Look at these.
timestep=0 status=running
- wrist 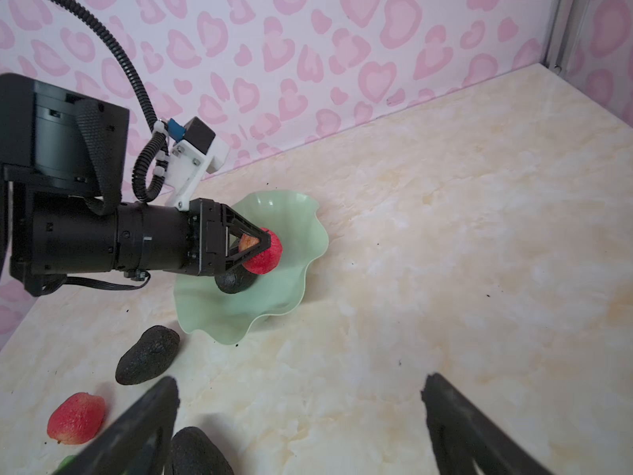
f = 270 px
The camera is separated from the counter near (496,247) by 314 millimeters.
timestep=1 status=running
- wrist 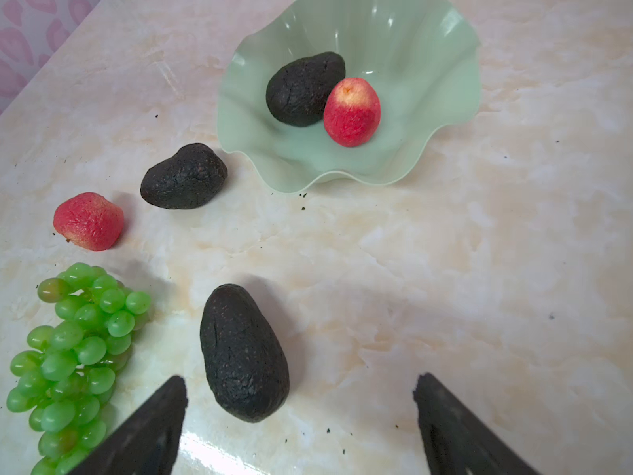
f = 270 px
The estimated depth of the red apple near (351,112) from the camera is 232 millimeters.
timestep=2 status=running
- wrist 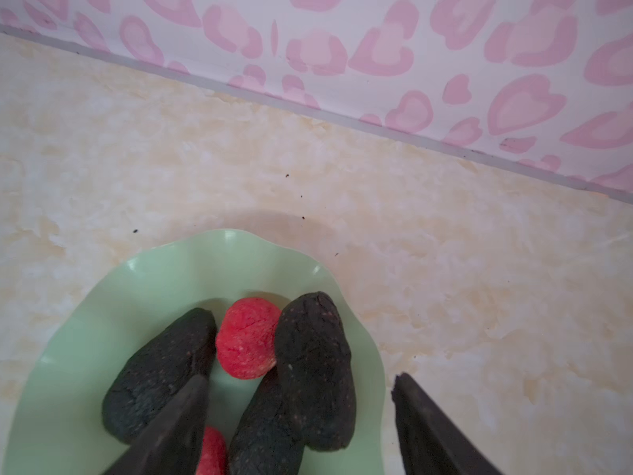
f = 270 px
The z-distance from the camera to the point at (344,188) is 316 millimeters.
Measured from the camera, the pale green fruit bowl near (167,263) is 196 millimeters away.
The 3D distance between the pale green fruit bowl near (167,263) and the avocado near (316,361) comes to 130 millimeters.
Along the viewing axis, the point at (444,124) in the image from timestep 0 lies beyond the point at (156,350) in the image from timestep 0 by 142 millimeters.
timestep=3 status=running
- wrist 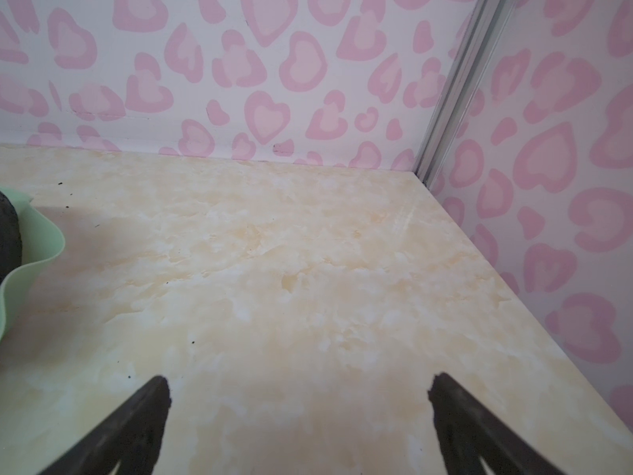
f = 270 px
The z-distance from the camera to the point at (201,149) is 440 millimeters.
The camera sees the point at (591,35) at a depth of 293 millimeters.
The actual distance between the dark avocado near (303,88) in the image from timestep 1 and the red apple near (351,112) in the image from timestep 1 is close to 55 millimeters.
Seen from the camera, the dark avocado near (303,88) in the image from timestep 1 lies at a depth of 251 millimeters.
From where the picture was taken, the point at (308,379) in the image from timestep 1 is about 200 millimeters away.
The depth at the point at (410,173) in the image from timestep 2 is 339 millimeters.
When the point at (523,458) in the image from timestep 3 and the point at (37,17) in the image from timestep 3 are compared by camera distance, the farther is the point at (37,17) in the image from timestep 3.
